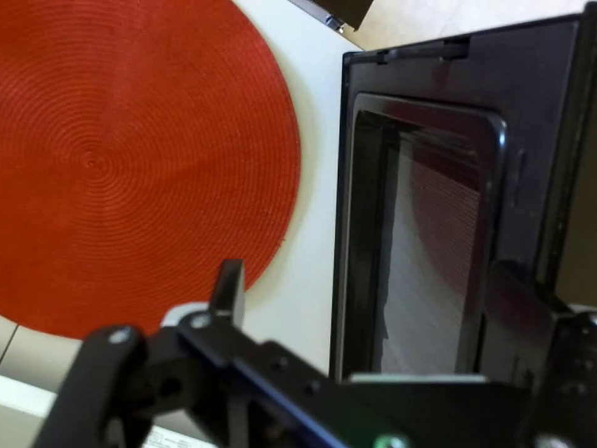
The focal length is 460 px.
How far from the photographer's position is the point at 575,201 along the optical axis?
0.440 feet

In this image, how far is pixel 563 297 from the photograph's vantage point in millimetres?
141

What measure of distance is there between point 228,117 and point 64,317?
262 mm

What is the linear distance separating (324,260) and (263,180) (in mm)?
107

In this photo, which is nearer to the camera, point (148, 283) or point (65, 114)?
point (65, 114)

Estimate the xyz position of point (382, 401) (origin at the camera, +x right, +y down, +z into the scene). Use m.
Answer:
(0.016, 0.035, 0.090)

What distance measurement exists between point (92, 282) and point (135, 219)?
0.080 metres

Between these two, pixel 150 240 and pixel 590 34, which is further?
pixel 150 240

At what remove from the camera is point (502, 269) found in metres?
0.154

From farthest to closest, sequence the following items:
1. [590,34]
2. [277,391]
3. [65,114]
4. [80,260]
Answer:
[80,260] > [65,114] > [590,34] > [277,391]

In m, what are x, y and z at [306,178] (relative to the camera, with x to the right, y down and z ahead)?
(0.007, -0.044, 0.444)

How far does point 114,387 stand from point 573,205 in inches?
5.10

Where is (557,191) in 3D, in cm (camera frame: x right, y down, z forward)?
(7.5, -0.9, 13.5)

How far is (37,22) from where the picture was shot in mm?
375

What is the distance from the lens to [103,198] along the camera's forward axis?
0.425 m

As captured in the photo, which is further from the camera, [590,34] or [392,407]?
[590,34]

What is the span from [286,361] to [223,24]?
14.38 inches

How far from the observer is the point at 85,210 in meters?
0.427

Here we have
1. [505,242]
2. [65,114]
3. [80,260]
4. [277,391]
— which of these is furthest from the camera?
[80,260]

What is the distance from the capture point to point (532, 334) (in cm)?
13.5

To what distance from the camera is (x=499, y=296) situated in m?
0.157

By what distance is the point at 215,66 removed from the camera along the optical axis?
0.401 meters

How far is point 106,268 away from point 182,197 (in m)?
0.107
